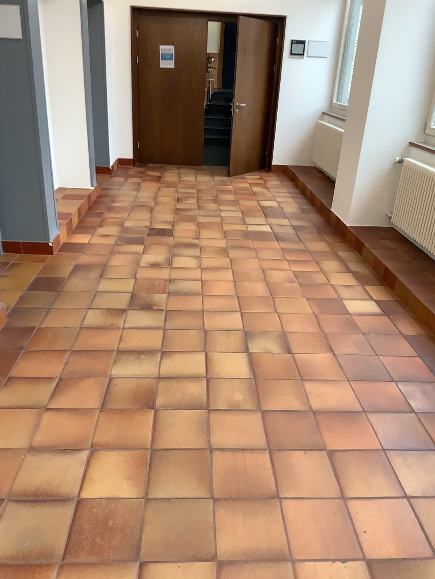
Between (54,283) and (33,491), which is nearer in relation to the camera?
(33,491)

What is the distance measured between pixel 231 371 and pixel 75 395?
31.6 inches

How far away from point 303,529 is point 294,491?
0.17 metres

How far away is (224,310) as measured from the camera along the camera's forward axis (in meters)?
3.22

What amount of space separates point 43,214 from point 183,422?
7.97 feet

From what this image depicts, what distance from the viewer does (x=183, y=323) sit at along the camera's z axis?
301cm

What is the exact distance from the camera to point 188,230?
4.68 meters

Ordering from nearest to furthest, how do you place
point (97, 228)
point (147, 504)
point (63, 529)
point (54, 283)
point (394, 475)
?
1. point (63, 529)
2. point (147, 504)
3. point (394, 475)
4. point (54, 283)
5. point (97, 228)

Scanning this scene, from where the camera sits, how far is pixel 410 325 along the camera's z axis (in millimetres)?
3123

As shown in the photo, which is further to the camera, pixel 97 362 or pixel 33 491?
pixel 97 362

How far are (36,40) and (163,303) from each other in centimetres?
209

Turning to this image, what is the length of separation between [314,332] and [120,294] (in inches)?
52.9

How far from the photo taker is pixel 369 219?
4.70 m

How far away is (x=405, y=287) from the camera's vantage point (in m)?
3.52

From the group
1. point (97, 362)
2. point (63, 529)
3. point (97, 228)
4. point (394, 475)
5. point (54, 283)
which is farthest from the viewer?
point (97, 228)

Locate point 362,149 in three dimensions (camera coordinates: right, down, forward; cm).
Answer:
(135, -124, 445)

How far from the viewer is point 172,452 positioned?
200 centimetres

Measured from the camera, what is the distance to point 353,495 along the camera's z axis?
1.85 metres

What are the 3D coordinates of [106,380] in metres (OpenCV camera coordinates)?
(-0.55, 0.49, 2.43)

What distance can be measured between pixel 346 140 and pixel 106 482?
3.90 metres

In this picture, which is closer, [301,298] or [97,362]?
[97,362]

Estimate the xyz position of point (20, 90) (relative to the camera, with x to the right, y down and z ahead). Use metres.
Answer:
(-1.43, -1.40, 3.51)

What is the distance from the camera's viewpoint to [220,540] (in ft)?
5.37
